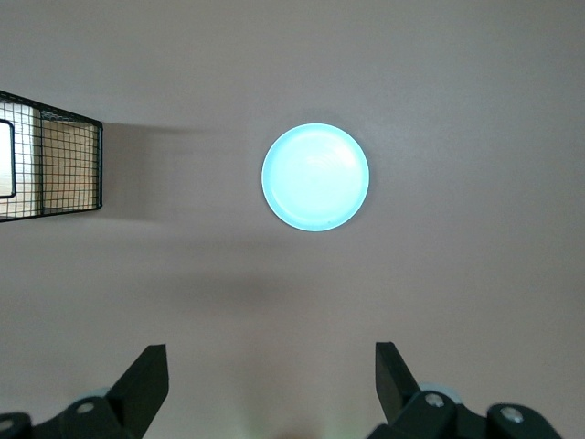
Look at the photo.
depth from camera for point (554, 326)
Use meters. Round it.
Around 0.64 meters.

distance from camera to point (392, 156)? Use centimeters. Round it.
Around 62 centimeters.

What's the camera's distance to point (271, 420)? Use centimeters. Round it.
Around 69 centimeters.

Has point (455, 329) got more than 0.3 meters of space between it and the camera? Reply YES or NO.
YES.

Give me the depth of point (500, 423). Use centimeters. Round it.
Around 9 centimeters.

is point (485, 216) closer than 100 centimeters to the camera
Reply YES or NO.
YES.

